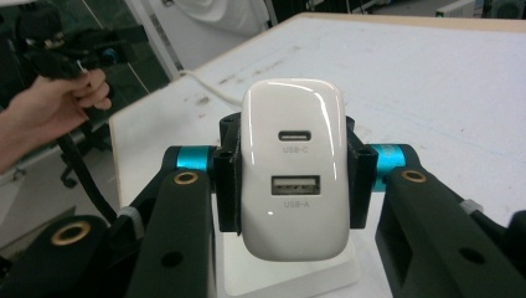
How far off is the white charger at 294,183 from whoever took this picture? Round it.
~9 centimeters
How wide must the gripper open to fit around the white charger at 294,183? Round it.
~3 centimeters
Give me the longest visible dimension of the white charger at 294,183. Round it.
~6 centimeters
